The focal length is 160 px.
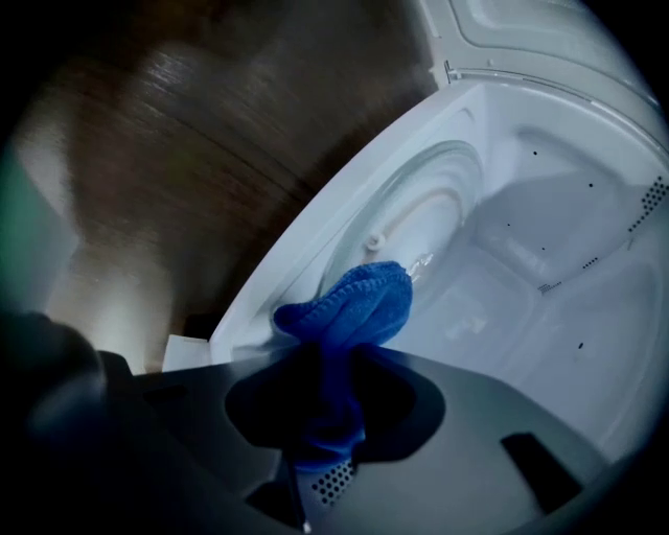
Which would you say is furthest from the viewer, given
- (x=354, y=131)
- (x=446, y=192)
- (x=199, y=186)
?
(x=446, y=192)

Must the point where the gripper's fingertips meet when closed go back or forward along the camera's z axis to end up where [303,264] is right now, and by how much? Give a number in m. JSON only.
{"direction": "back", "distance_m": 0.025}

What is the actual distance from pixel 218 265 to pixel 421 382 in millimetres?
138

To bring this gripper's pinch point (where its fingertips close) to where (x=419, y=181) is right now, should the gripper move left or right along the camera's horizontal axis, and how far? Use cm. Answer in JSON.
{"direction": "right", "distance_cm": 6.0}

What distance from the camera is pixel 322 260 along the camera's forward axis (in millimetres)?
86

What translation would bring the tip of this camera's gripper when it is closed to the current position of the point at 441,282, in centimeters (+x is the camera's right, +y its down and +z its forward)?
(19.6, -2.6, 15.0)

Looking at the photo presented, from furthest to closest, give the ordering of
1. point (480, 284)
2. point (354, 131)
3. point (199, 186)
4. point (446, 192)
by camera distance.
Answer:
1. point (480, 284)
2. point (446, 192)
3. point (354, 131)
4. point (199, 186)

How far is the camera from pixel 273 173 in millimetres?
86

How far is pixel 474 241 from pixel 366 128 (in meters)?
0.27

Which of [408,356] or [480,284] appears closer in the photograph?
[408,356]

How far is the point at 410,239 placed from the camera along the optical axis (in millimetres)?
129

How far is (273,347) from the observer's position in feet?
0.35

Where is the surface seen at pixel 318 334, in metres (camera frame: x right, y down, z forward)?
(-0.013, 0.045, 0.100)

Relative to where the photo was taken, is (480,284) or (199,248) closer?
(199,248)

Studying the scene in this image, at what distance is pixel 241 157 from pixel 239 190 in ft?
0.07

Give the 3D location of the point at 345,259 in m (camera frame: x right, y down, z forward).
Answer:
(0.005, -0.005, 0.095)

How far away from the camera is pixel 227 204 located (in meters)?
0.08

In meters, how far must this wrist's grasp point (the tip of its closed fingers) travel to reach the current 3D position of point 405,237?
0.10

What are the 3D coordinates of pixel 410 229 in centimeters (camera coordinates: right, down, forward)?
(5.9, -3.1, 12.0)

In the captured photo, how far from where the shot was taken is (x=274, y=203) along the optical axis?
98 millimetres

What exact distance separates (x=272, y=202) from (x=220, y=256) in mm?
53

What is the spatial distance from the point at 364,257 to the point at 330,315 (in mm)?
44

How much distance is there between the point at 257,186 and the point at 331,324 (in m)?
0.10

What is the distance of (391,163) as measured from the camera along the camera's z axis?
70mm

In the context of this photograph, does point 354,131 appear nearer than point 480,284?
Yes

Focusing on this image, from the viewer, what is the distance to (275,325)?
10.4 centimetres

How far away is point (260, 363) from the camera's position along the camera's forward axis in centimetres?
6.5
